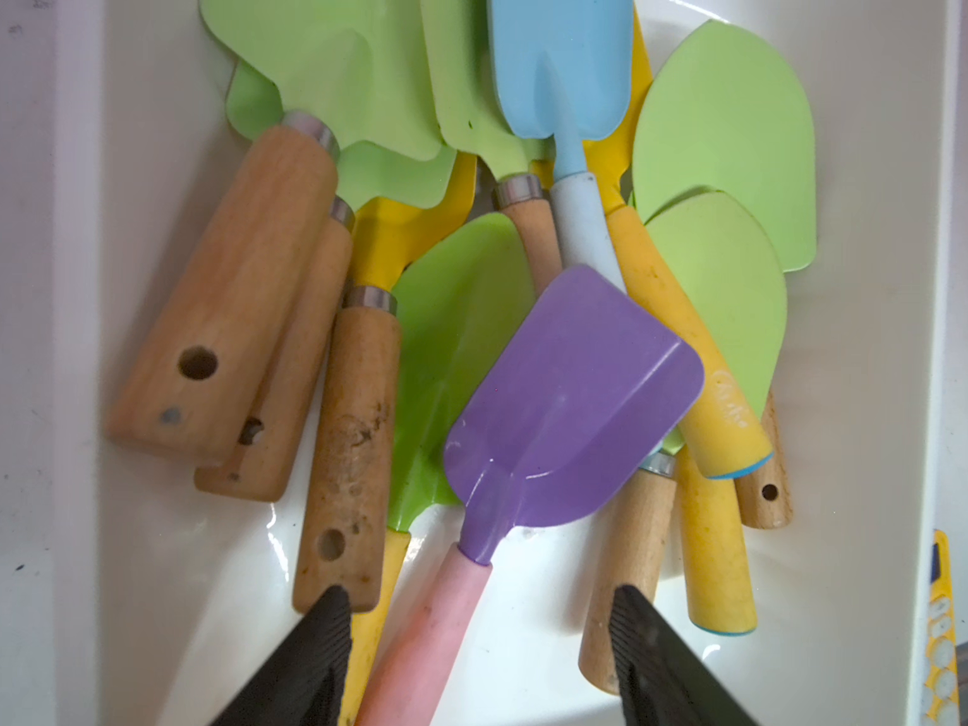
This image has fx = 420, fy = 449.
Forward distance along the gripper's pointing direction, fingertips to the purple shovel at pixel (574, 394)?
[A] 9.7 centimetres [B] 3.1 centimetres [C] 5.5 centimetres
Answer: C
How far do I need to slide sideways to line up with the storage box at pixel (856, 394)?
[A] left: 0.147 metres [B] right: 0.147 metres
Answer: B
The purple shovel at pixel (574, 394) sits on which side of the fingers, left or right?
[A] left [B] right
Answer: B
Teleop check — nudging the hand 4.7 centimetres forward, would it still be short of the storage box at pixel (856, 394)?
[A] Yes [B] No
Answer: A
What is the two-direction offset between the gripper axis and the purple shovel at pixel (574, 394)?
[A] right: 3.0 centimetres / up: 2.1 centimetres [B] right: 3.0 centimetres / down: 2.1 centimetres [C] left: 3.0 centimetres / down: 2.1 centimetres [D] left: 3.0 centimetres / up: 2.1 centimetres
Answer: A
